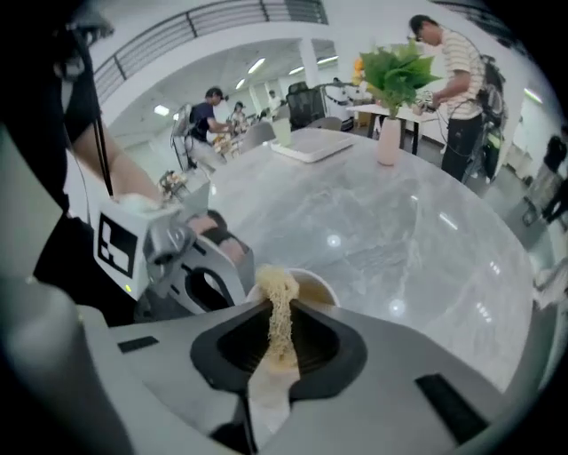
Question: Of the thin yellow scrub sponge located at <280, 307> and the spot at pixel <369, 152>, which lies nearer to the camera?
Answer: the thin yellow scrub sponge located at <280, 307>

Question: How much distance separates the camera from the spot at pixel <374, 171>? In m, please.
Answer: 0.293 m

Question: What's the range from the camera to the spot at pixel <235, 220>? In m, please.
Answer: 0.329 m

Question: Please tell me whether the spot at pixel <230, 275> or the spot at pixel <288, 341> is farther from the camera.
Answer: the spot at pixel <230, 275>

